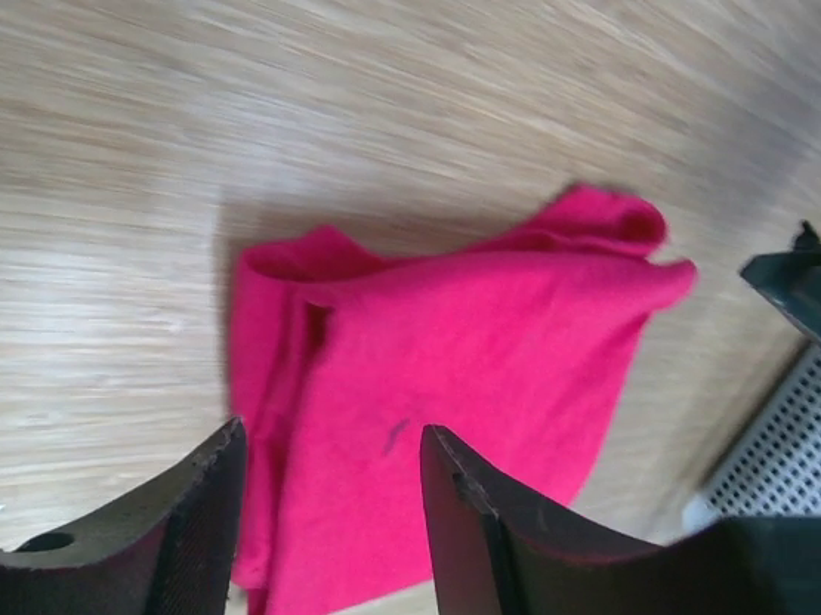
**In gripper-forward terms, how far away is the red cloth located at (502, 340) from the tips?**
0.095 meters

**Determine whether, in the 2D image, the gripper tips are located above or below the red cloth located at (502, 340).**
below

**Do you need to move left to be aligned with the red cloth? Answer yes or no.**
no

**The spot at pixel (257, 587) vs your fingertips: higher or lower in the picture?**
lower

